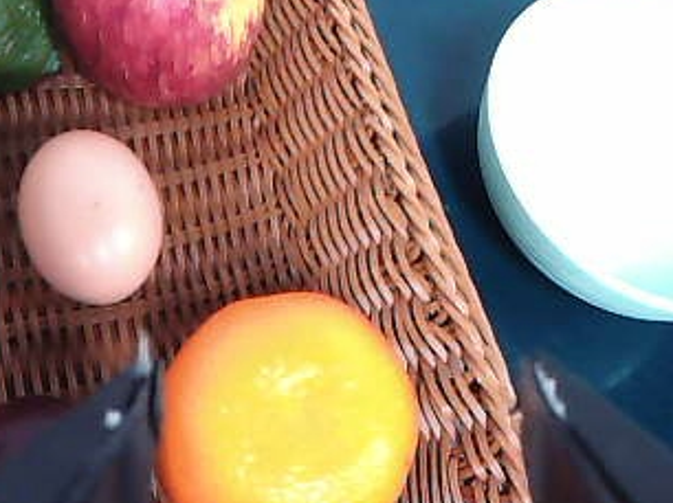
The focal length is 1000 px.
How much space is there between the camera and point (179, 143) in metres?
0.368

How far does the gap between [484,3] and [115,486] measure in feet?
1.221

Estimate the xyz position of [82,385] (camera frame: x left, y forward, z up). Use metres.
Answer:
(0.082, 0.330, -0.043)

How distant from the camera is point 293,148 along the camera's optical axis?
364 millimetres

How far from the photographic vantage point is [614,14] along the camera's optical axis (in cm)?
39.8

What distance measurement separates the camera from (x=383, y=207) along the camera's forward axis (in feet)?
1.087

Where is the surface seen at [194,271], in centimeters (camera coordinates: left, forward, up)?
(5.0, 35.3, -0.7)

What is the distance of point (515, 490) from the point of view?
29.5 centimetres

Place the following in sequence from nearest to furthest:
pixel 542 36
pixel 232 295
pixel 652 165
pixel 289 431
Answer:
pixel 289 431 → pixel 232 295 → pixel 542 36 → pixel 652 165

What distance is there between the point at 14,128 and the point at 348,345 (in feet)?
0.494

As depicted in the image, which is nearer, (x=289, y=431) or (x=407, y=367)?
(x=289, y=431)

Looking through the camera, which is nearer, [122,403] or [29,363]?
[122,403]

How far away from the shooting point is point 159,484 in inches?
12.39

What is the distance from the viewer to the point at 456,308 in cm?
31.4

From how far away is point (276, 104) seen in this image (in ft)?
1.221

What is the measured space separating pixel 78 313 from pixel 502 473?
14.6cm

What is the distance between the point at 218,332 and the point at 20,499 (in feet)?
0.654

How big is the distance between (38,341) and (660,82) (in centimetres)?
26.9

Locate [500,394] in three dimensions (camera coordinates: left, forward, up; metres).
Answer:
(-0.049, 0.306, -0.043)

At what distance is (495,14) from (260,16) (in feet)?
0.474

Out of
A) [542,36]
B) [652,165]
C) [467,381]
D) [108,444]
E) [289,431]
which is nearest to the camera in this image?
[108,444]

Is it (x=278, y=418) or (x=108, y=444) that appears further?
(x=278, y=418)

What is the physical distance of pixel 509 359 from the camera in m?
0.382
